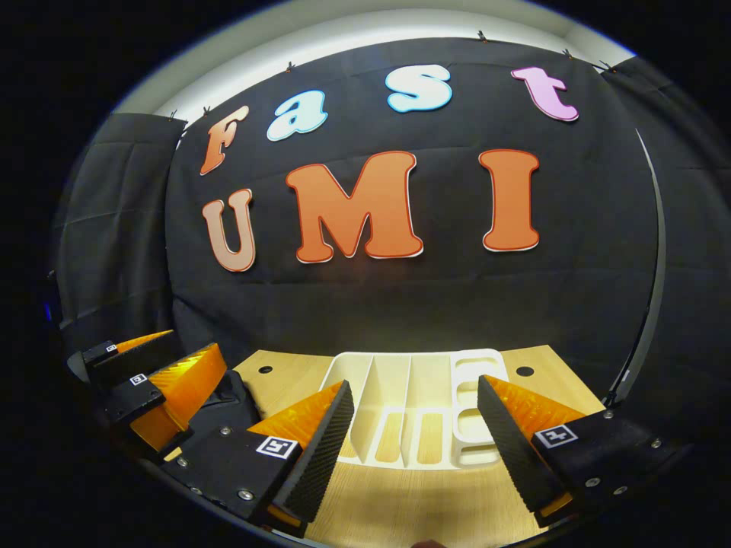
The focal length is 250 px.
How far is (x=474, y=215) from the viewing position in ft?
1.683

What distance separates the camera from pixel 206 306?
2.821 feet

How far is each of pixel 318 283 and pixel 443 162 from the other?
48.0 cm

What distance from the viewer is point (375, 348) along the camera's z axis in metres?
0.695

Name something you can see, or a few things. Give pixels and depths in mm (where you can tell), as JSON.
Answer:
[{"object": "table", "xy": [410, 510]}, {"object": "rack", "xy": [387, 384], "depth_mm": 459}]

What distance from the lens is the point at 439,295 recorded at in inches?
23.37

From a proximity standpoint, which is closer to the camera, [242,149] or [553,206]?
[553,206]

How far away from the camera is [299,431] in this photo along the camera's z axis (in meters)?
0.086

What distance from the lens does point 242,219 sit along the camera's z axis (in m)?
0.689

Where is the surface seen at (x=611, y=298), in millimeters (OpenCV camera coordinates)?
(729, 79, 447)

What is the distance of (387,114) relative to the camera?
0.503 meters

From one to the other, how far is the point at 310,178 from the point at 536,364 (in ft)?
2.873

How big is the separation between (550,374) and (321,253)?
29.27 inches

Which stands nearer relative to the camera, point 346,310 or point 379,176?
point 379,176

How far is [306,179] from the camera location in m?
0.593

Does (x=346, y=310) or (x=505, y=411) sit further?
(x=346, y=310)

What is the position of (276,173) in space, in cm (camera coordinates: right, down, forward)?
(-26.7, -32.7, 62.2)

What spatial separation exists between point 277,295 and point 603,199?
101.6 centimetres
